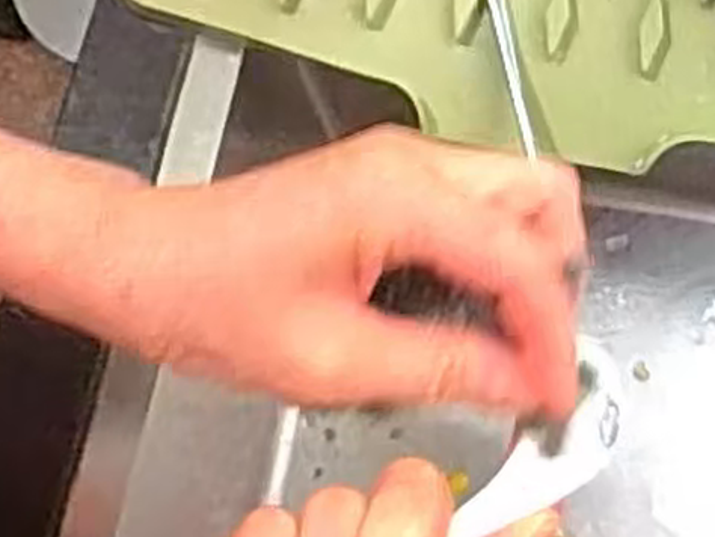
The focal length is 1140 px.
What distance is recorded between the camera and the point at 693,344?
62.9 centimetres

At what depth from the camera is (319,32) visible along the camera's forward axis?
493 millimetres

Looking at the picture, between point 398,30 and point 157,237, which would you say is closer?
point 157,237

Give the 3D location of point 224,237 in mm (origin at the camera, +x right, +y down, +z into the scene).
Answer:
(-34, -8, 301)

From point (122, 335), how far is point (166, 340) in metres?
0.01

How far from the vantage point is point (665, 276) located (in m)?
0.64

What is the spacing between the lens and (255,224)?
0.30m

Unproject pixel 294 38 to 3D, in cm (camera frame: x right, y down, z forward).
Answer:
(-2.7, -10.0, 49.3)

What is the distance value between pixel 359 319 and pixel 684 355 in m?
0.37

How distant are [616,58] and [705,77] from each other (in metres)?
0.04

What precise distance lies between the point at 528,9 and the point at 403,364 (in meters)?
0.23

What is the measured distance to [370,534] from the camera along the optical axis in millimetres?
303

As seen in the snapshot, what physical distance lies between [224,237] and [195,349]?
30 mm

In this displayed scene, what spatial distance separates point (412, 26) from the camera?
0.49 meters

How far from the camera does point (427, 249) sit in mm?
295

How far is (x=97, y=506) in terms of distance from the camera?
0.61 m

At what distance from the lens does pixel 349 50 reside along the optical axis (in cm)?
49.1

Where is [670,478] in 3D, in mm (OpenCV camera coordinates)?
(167, 111, 611)

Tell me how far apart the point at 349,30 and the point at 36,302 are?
22.6 centimetres
